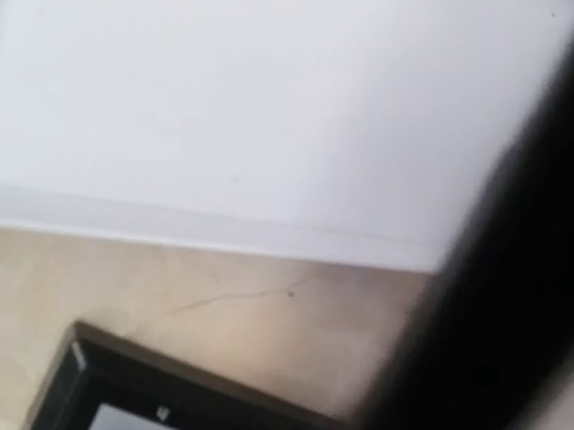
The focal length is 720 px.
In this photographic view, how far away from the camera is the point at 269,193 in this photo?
0.678 ft

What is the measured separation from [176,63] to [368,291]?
9.1cm

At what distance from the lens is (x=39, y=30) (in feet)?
0.586

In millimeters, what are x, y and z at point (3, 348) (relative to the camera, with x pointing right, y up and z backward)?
(-78, -37, -192)

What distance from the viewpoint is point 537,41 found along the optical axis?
22.6cm

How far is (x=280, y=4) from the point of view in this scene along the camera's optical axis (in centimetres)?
19.7

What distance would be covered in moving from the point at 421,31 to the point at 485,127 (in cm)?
3.8

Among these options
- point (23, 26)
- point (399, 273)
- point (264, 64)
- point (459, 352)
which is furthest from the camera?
point (399, 273)

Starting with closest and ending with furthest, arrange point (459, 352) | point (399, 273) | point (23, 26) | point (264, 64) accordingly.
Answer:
1. point (459, 352)
2. point (23, 26)
3. point (264, 64)
4. point (399, 273)

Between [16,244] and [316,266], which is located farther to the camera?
[316,266]

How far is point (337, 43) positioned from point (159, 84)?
5.2cm

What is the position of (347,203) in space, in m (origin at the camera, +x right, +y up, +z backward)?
(0.018, 0.003, -0.215)

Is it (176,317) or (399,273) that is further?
(399,273)

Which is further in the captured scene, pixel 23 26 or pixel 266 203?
pixel 266 203

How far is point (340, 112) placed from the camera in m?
0.209

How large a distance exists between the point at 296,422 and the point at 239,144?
82 millimetres

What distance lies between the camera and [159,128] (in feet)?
0.633

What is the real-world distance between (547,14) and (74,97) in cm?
15.1

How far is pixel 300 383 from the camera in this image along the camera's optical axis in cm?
22.3

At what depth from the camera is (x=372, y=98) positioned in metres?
0.211

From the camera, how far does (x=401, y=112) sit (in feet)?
0.705

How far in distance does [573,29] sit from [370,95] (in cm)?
8.0

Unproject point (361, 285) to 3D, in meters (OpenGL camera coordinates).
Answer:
(0.023, -0.022, -0.224)
